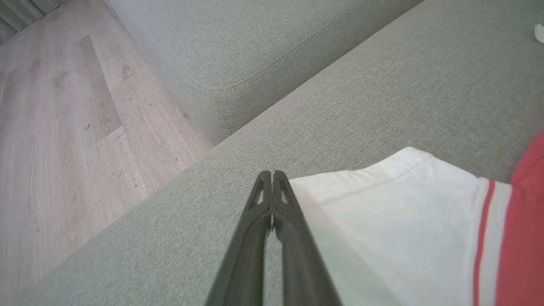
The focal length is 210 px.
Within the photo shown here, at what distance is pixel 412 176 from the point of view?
0.15m

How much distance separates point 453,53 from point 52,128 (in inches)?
57.65

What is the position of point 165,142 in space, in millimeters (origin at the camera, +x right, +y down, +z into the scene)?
(-387, -70, 752)

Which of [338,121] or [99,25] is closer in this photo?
[338,121]

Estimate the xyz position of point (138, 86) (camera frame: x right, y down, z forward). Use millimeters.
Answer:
(-630, -353, 960)

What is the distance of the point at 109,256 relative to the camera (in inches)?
7.88

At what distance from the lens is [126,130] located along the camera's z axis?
0.83 m

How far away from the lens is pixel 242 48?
0.34 m

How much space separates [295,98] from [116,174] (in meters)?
0.77

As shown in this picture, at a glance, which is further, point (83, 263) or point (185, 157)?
point (185, 157)

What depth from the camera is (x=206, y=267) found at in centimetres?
16.5

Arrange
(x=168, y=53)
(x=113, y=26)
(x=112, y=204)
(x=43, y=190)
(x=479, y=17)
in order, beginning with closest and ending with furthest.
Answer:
(x=479, y=17)
(x=168, y=53)
(x=112, y=204)
(x=43, y=190)
(x=113, y=26)

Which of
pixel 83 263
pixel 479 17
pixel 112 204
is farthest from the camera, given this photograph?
pixel 112 204

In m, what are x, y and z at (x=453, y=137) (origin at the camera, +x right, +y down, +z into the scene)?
(0.149, -0.020, 0.165)

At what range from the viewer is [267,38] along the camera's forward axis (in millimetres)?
341

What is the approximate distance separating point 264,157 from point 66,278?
24.5 centimetres

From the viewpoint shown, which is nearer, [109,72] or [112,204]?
[112,204]

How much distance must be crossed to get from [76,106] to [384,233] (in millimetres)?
1400

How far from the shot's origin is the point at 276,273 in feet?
0.48

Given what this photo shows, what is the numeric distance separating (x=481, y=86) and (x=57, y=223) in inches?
43.44

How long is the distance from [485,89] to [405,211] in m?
0.15

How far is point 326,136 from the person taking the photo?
0.656 feet

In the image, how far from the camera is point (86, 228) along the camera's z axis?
649mm
